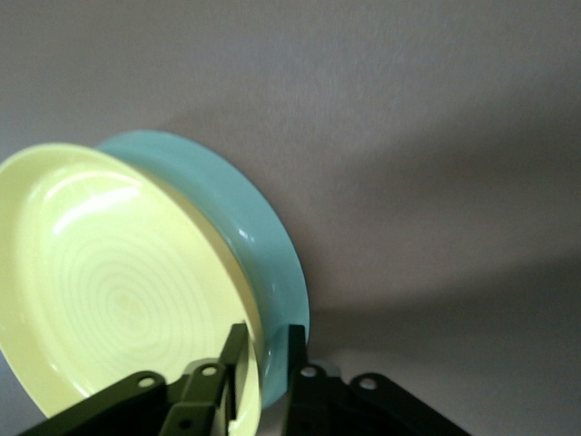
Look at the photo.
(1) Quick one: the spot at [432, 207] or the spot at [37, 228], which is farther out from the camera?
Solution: the spot at [37, 228]
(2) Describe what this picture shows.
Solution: A black gripper is at the edges of a pale yellow plate and a blue plate, against a plain grey surface.
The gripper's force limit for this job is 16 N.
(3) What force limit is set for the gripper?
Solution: The gripper's force limit is 16 N.
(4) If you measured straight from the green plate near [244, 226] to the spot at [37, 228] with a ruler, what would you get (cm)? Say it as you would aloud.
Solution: fourteen centimetres
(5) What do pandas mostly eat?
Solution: Bamboo
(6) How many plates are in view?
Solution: Two plates
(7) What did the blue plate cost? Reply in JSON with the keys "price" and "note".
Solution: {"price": null, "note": "The price can't be told from the photo."}
